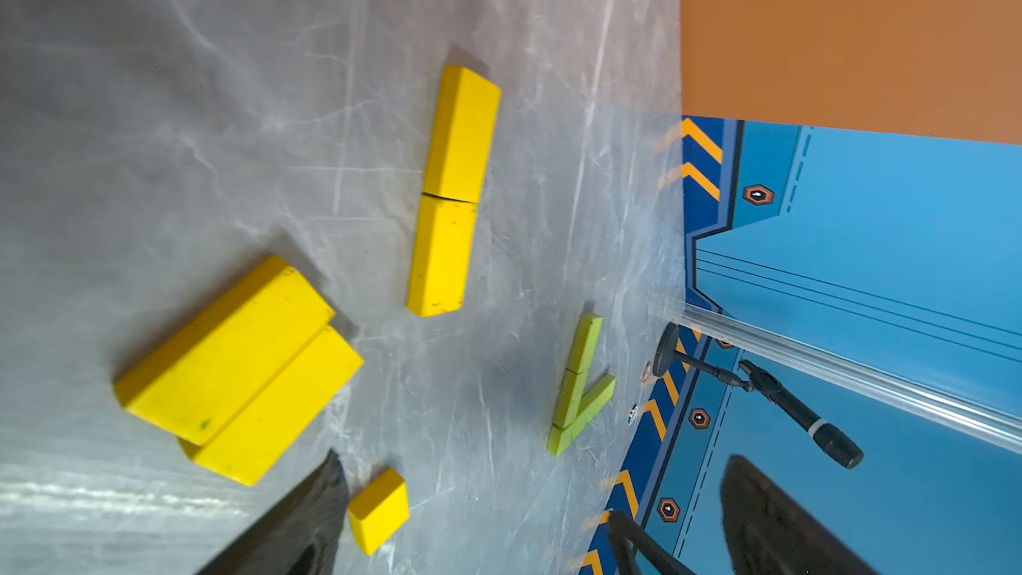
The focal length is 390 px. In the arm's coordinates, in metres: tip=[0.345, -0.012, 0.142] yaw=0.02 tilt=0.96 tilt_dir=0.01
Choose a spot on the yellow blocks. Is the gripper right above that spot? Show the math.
Yellow blocks: at (236, 370)
Going straight down, the gripper lands at: (305, 319)
Error right in the picture ~ -0.026 m
Error up in the picture ~ -0.005 m
Picture right, in the arm's axes = (cos(yaw), sin(yaw)) = (cos(0.02), sin(0.02)) = (1.000, 0.020)
Picture up, in the arm's axes = (-sin(yaw), cos(yaw)) = (-0.020, 1.000)
Move = error right * picture right + error up * picture up = -0.026 * (1.000, 0.020) + (-0.005) * (-0.020, 1.000) = (-0.026, -0.006) m
Goal = tip + move = (0.345, -0.012) + (-0.026, -0.006) = (0.319, -0.018) m
Length of the move = sqrt((-0.026)**2 + (-0.006)**2) = 0.027 m
Lined up (within 0.02 m)? 0.027 >= 0.02, so no
